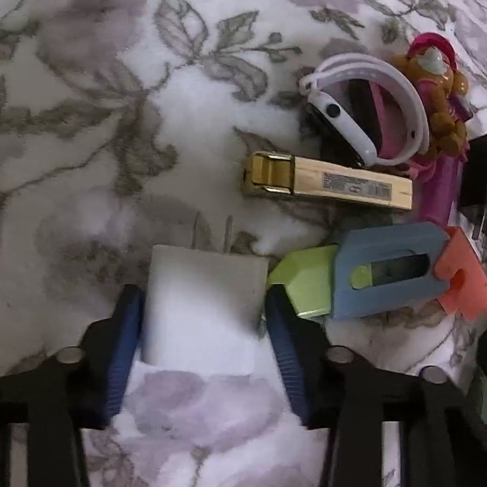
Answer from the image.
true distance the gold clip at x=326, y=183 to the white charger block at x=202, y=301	0.067 metres.
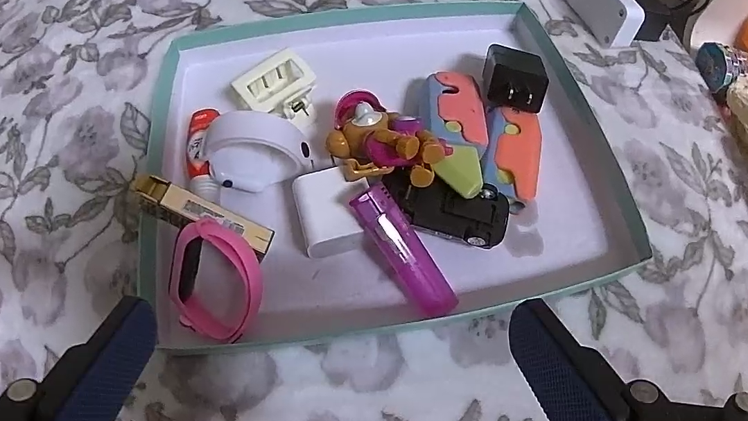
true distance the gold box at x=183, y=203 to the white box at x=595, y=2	0.387 metres.
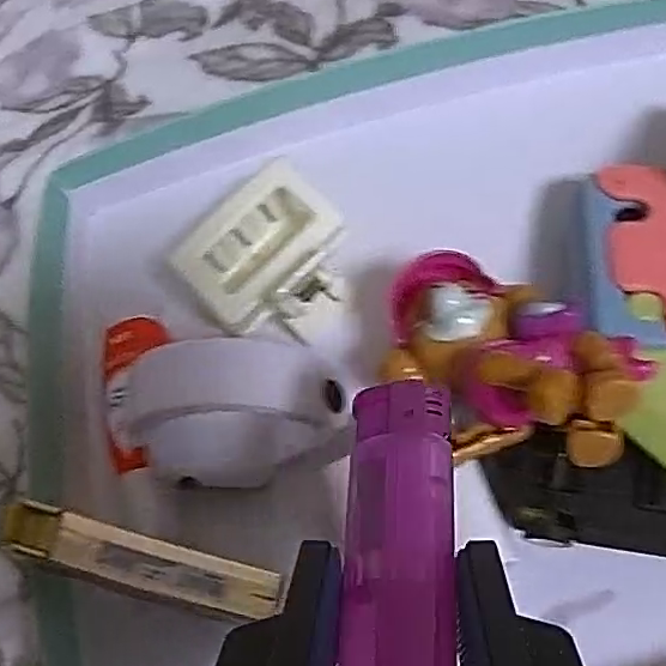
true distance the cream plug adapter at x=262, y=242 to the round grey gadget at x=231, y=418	0.062 metres.
